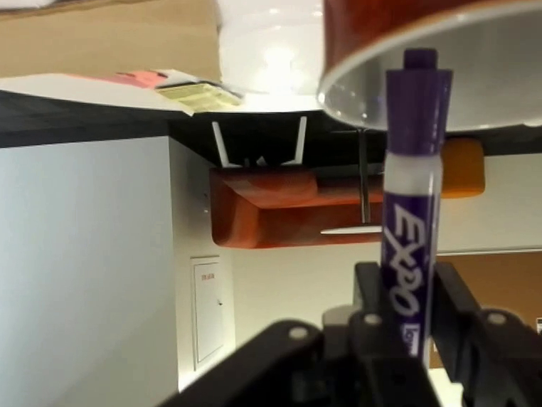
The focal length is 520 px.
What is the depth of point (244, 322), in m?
4.631
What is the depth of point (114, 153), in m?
3.410
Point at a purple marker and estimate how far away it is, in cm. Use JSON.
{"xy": [419, 84], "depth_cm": 13.3}
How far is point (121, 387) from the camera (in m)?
3.355
